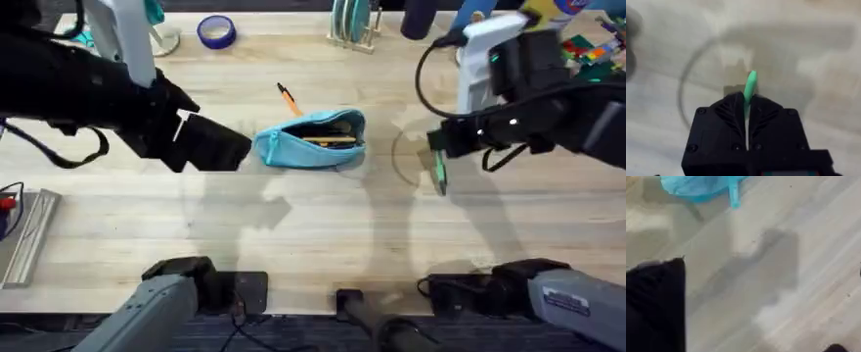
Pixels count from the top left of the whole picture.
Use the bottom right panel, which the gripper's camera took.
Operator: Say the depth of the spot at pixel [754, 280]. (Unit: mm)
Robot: It's 434 mm away.
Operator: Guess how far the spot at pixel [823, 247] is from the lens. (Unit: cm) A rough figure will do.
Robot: 45 cm, roughly.
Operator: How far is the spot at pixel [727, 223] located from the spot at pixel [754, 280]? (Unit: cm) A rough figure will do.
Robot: That's roughly 7 cm.
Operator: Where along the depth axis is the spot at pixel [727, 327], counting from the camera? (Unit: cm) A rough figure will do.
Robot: Approximately 43 cm.
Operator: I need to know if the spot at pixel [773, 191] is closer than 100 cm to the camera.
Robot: Yes
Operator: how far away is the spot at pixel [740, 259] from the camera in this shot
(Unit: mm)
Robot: Somewhere near 428 mm.
